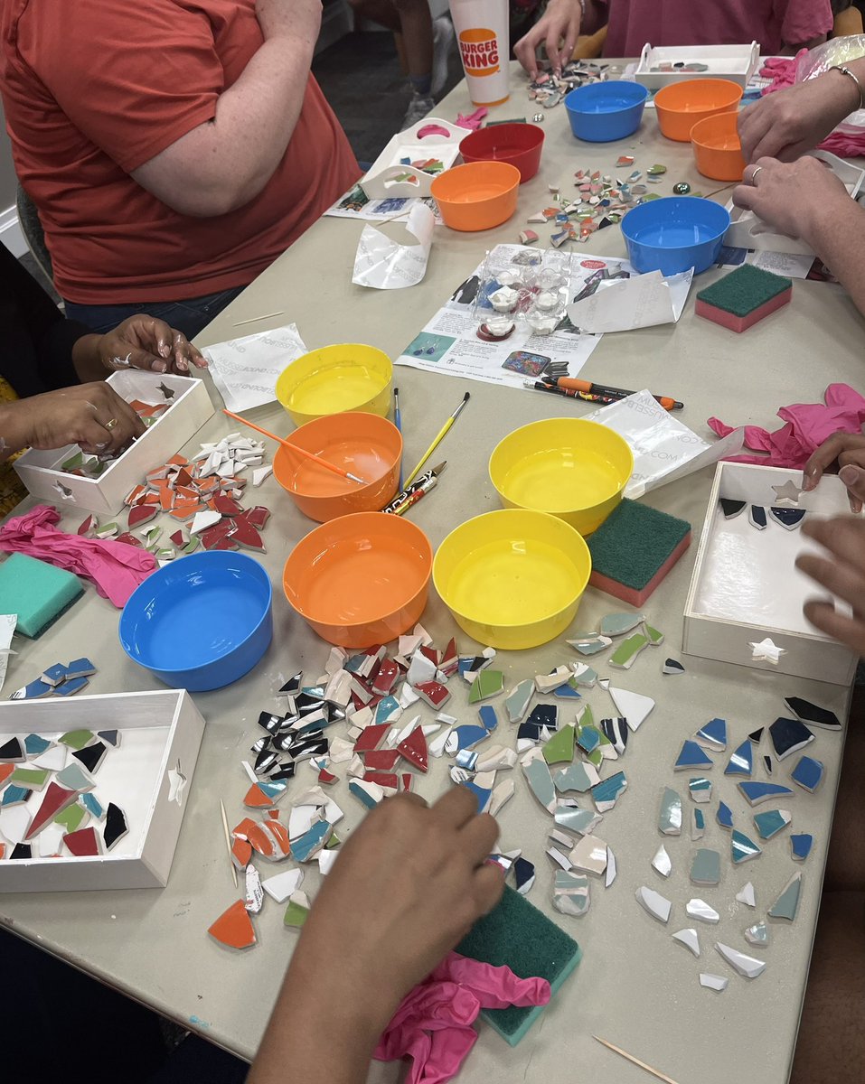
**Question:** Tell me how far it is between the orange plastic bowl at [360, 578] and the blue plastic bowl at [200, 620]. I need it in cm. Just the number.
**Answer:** 15.2

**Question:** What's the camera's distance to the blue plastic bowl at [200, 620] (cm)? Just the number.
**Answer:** 98.7

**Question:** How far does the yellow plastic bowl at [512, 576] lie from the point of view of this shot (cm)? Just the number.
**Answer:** 96.1

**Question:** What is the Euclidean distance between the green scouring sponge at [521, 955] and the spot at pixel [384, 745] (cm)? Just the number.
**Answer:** 20.4

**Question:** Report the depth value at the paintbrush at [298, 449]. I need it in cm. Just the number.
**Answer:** 108.5

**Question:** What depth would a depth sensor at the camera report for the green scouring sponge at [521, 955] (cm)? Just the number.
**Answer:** 74.3

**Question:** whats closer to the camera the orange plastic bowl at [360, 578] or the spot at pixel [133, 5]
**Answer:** orange plastic bowl at [360, 578]

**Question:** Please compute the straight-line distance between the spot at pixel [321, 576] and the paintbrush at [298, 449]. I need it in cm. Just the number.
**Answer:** 15.5

